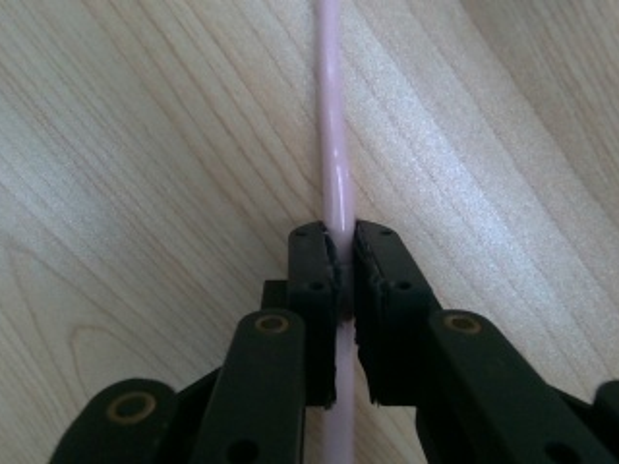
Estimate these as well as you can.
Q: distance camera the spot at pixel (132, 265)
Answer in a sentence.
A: The camera is 0.113 metres from the spot at pixel (132, 265).
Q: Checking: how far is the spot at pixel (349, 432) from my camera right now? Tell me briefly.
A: Estimated at 0.106 metres.
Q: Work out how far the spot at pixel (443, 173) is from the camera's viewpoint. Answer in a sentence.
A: The depth is 0.109 metres.
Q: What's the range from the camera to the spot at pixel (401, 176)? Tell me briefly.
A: Depth: 0.109 metres.
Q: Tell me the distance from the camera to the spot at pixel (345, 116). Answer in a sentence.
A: The depth is 0.107 metres.
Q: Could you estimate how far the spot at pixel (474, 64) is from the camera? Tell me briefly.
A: Roughly 0.105 metres.
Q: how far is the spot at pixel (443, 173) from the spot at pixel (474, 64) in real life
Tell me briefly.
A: Close to 0.028 metres.
